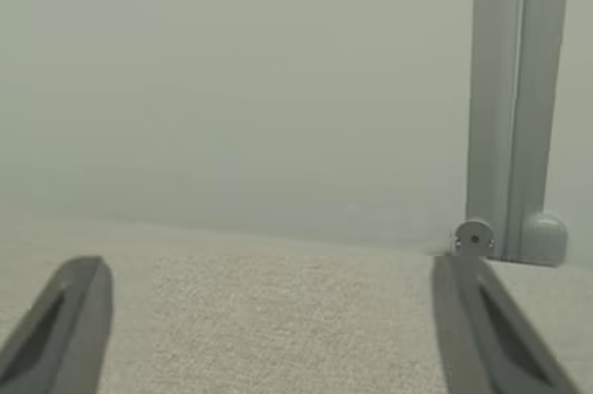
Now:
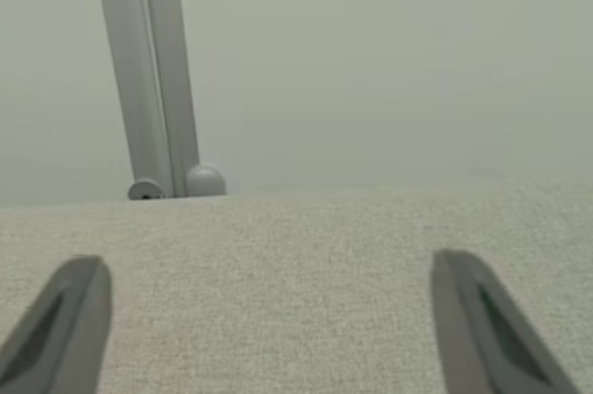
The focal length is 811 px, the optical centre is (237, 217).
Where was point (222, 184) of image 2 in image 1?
[564, 238]
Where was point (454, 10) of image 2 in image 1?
out of view
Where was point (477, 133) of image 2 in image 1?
out of view
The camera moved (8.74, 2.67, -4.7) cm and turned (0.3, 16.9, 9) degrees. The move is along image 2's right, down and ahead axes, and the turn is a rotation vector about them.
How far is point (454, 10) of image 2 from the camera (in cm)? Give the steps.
Match in image 1: out of view, so can't triangulate
Depth ≈ 73.0 cm
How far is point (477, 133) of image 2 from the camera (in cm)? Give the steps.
Match in image 1: out of view, so can't triangulate
Depth ≈ 78.6 cm
